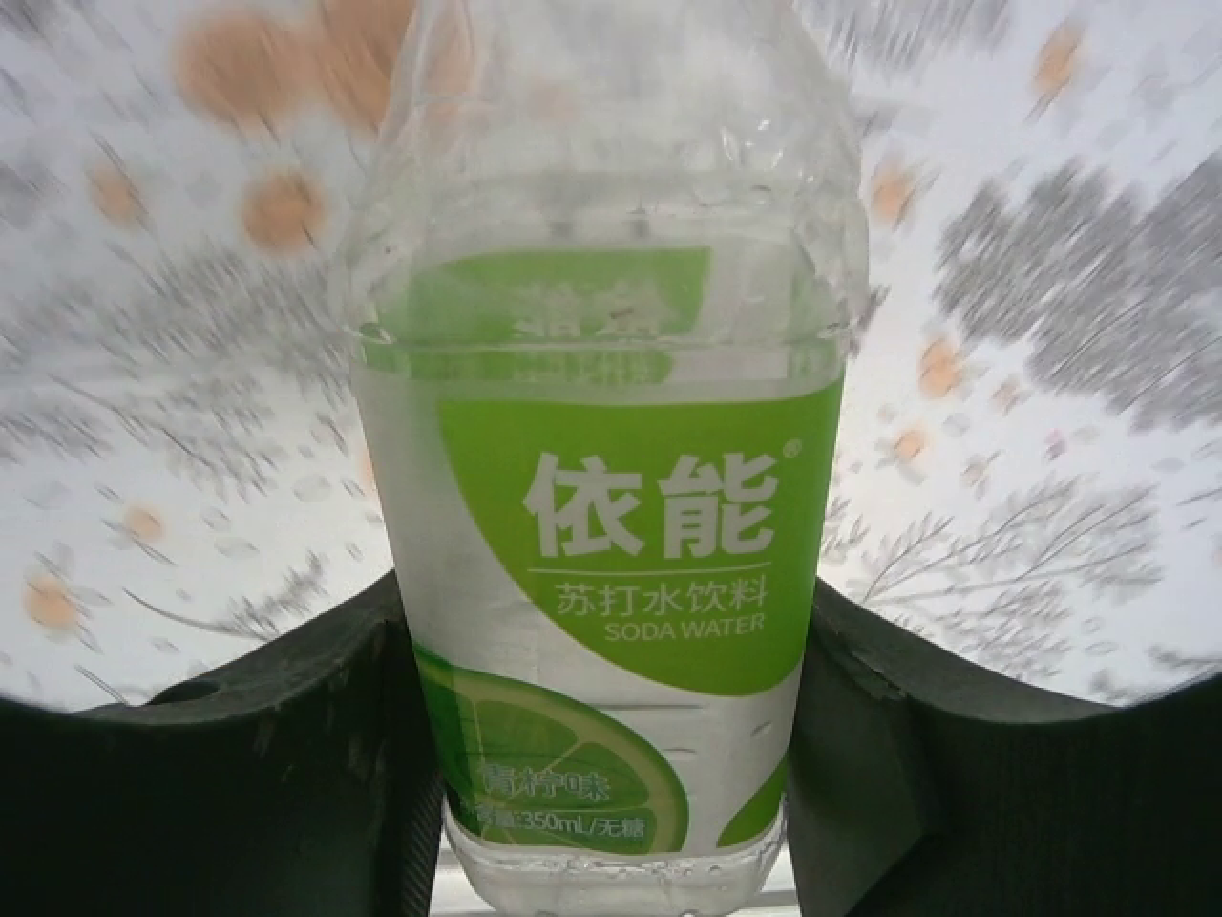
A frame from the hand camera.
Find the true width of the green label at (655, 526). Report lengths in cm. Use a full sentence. The green label at (655, 526) measures 3.8cm across.
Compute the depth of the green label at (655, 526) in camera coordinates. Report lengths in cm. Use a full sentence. From the viewpoint of this photo, the green label at (655, 526) is 7.8cm away.
